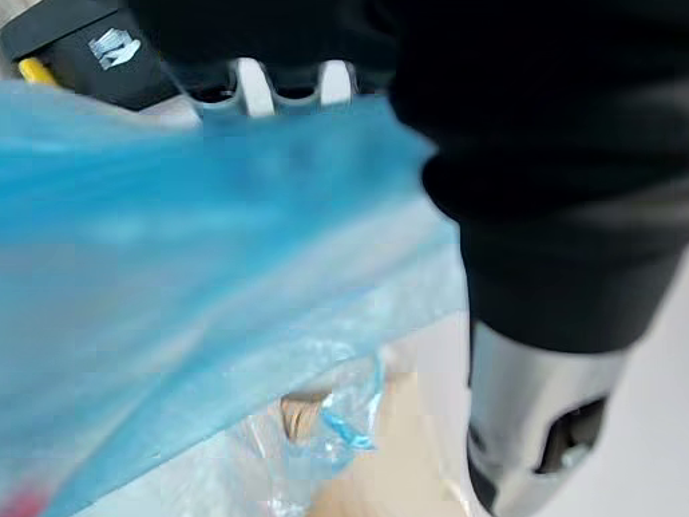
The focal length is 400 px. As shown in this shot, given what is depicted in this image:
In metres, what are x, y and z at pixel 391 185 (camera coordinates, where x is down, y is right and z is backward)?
(-0.021, 0.014, -0.117)

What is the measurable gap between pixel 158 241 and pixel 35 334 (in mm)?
37

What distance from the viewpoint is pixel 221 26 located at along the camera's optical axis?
0.073m

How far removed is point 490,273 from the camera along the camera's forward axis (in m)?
0.061

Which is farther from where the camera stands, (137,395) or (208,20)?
(137,395)

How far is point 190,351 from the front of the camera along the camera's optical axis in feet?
0.401

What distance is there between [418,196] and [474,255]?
59 millimetres

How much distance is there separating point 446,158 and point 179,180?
6.8 cm

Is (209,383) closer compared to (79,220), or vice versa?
(79,220)

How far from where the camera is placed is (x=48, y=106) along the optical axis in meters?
0.114

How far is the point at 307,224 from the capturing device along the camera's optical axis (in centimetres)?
11.6

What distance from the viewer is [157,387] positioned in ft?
0.395

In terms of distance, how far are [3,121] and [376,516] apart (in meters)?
0.862

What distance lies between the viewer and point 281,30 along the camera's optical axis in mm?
72

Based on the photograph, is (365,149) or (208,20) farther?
(365,149)

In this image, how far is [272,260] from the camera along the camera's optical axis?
4.62 inches

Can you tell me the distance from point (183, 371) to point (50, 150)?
2.72 inches

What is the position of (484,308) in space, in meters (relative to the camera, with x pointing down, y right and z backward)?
(0.008, 0.023, -0.064)

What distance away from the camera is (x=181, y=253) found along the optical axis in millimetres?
108

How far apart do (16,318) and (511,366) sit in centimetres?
11.2

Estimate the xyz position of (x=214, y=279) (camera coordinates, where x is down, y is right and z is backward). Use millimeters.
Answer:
(6, -36, -114)
